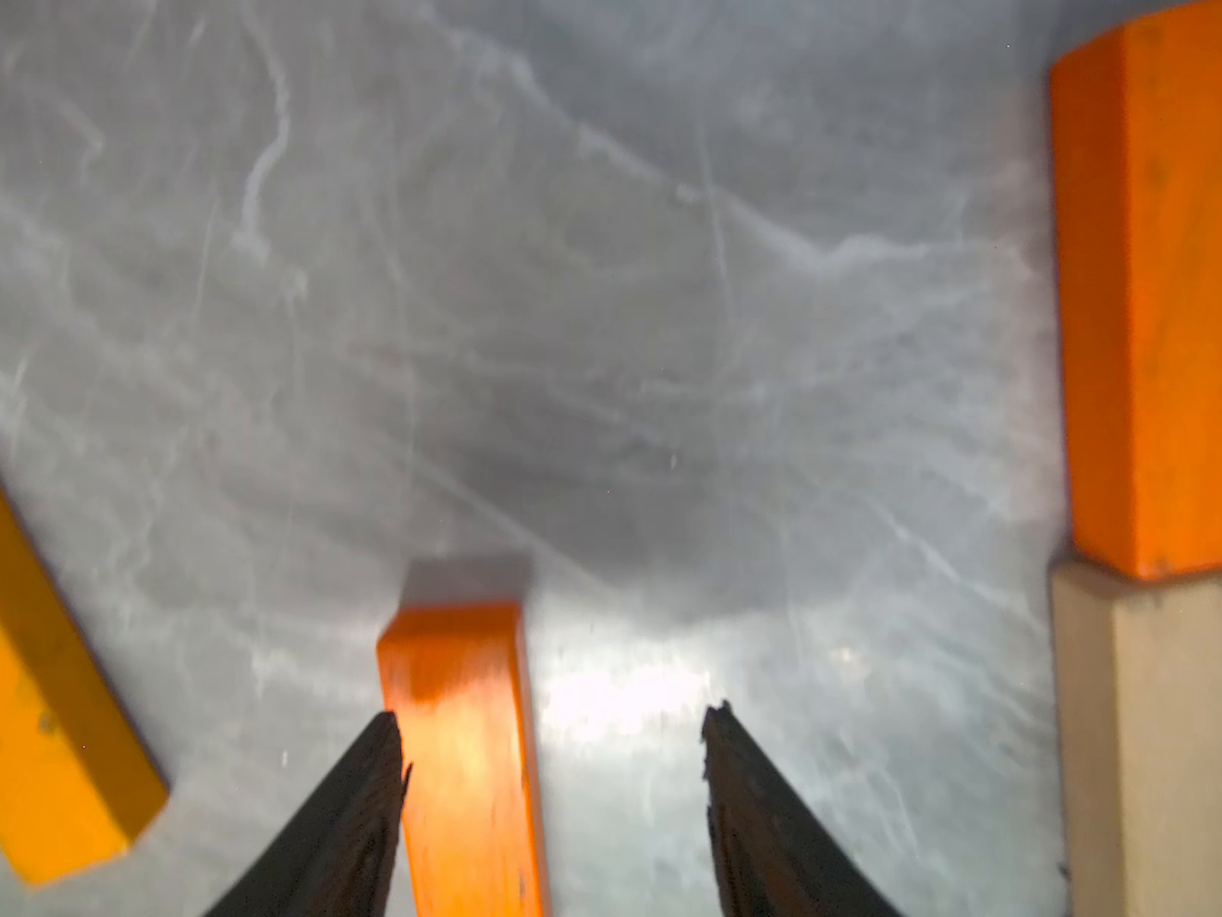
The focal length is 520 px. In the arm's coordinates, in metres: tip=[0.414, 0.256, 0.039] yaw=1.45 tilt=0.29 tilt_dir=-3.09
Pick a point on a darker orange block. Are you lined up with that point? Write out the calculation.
Darker orange block: at (455, 674)
Spot straight below the gripper: (564, 658)
Error right in the picture ≈ -0.023 m
Error up in the picture ≈ 0.004 m
Picture right, in the arm's axes = (cos(yaw), sin(yaw)) = (cos(1.45), sin(1.45)) = (0.121, 0.993)
Picture up, in the arm's axes = (-sin(yaw), cos(yaw)) = (-0.993, 0.121)
Move = error right · picture right + error up · picture up = -0.023 · (0.121, 0.993) + 0.004 · (-0.993, 0.121) = (-0.007, -0.022) m
New position = tip + move = (0.414, 0.256) + (-0.007, -0.022) = (0.407, 0.234) m
Distance to move = √((-0.007)² + (-0.022)²) = 0.023 m
Lined up (within 0.02 m)? 0.023 ≥ 0.02, so no
